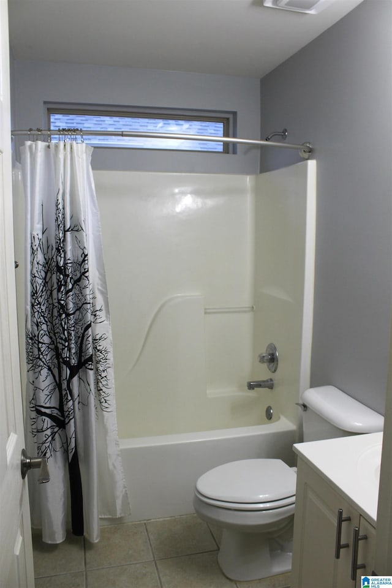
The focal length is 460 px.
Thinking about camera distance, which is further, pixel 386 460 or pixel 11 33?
pixel 11 33

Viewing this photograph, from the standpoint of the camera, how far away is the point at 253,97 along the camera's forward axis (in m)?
2.93

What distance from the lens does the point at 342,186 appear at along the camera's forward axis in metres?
2.07

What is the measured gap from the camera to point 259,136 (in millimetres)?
2969

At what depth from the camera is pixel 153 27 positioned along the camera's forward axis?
84.8 inches

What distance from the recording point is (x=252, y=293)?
3010 mm

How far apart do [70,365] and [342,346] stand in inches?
47.9

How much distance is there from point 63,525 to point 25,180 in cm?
151

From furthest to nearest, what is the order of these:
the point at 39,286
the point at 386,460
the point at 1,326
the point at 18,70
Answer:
the point at 18,70 → the point at 39,286 → the point at 1,326 → the point at 386,460

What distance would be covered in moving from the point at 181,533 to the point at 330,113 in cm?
209

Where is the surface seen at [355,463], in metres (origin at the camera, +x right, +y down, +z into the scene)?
(0.47, 0.50, 1.37)

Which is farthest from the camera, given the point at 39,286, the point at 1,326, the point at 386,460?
the point at 39,286

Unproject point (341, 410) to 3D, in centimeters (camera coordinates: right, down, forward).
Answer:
(59, 47, 188)

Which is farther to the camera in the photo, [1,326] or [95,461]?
[95,461]

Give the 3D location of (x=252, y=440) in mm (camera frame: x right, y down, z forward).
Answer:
(281, 731, 2322)

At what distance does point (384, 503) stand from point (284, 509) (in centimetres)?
125

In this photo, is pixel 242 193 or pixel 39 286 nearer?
pixel 39 286

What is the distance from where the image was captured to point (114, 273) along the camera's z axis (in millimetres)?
2814

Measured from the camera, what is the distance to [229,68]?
271 centimetres

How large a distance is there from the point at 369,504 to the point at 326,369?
1.11 metres

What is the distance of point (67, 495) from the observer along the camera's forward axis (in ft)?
7.09

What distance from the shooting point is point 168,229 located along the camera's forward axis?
2.87 meters

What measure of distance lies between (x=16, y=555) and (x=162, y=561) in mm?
1148
